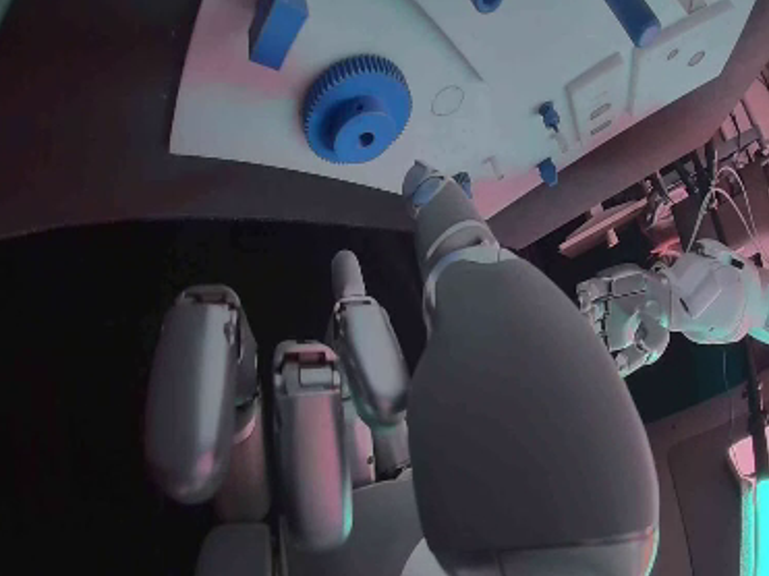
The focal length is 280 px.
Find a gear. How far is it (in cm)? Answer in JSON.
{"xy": [357, 108], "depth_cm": 12.2}
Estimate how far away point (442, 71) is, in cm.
14.0
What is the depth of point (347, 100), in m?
0.120
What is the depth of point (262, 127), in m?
0.124
